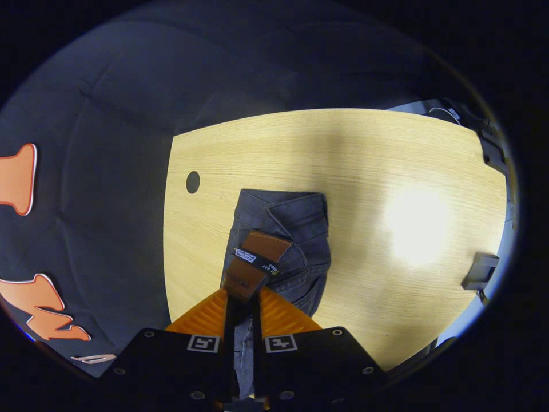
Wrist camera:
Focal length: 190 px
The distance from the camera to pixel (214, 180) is 34.0 centimetres.
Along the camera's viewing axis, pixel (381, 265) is 19.5 centimetres out.
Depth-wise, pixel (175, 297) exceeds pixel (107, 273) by 15.3 centimetres.
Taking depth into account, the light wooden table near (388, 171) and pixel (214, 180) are 29.8 centimetres apart.
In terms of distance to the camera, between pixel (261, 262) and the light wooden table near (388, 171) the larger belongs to the light wooden table near (388, 171).
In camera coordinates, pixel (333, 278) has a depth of 22.6 centimetres.
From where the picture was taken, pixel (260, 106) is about 58.5 centimetres away.
